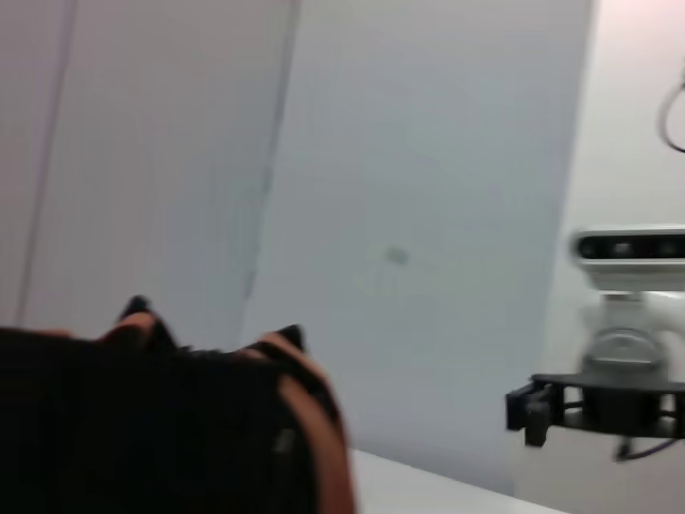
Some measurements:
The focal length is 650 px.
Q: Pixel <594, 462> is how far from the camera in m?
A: It's 2.315 meters away.
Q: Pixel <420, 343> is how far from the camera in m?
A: It's 0.866 meters away.
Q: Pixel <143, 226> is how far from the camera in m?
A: It's 0.676 meters away.
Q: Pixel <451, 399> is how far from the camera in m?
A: It's 0.850 meters away.
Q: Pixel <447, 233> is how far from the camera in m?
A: It's 0.865 meters away.
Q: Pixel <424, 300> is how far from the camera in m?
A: It's 0.868 meters away.
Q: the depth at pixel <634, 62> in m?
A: That's 1.597 meters.
